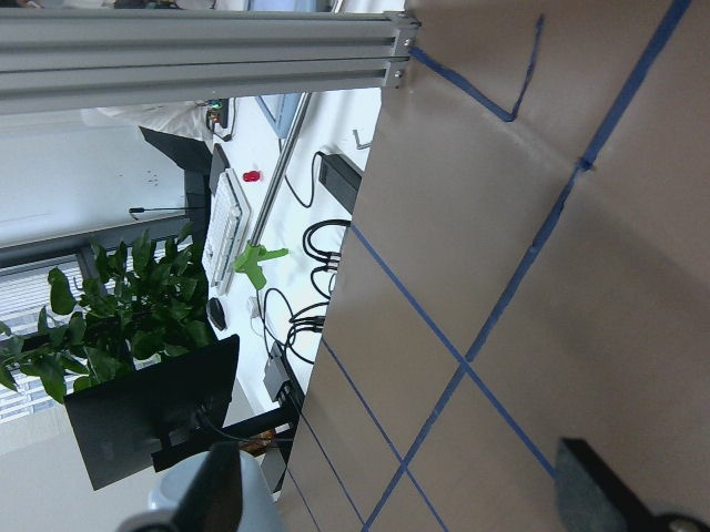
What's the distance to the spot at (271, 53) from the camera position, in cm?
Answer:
That's 41.5cm.
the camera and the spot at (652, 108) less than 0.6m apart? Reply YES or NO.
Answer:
YES
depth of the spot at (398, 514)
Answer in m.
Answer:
Roughly 0.757m from the viewpoint.
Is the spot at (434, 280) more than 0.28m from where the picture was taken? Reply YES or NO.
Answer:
YES
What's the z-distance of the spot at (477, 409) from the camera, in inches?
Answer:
Its depth is about 21.5in.
